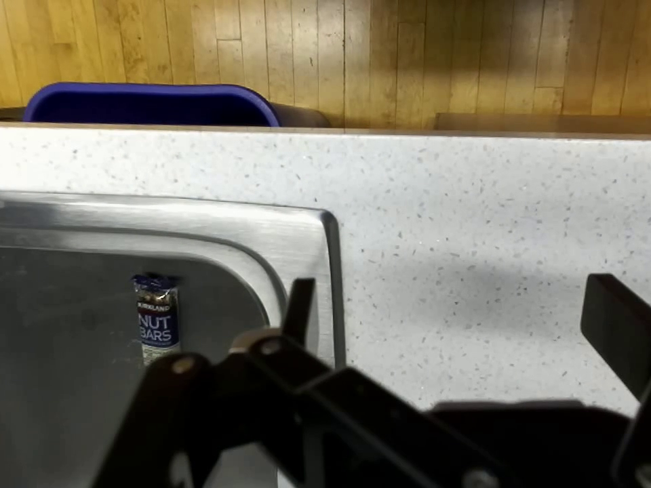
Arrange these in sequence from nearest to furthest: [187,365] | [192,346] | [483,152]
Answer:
[187,365]
[483,152]
[192,346]

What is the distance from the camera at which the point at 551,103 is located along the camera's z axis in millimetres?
1006

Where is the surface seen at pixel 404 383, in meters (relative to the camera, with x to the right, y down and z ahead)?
(0.050, 0.088, 0.309)

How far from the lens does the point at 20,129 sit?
311 millimetres

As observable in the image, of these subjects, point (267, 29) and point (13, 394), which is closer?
point (13, 394)

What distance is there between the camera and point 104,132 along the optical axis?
300mm

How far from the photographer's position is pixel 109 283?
492 mm

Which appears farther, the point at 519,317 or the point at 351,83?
the point at 351,83

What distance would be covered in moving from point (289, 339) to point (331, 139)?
17.4cm

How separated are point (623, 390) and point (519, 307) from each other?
8.0 centimetres

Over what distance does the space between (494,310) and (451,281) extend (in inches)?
1.21

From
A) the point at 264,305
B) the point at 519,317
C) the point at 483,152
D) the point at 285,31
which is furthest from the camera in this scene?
the point at 285,31

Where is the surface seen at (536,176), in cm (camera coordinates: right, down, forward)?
(11.1, -3.6, 25.4)

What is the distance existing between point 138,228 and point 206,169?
61 mm

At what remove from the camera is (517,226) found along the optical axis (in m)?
0.264

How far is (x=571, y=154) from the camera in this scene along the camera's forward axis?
24.7cm

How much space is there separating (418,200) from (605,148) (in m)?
0.098

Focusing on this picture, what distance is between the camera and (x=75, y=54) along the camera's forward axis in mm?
1191

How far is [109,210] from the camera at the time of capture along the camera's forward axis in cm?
31.3

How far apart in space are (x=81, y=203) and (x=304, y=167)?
0.144m

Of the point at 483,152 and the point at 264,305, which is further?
the point at 264,305

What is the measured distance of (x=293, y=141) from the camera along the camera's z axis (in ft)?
0.909

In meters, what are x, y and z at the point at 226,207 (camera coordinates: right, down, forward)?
(-0.058, -0.022, 0.296)
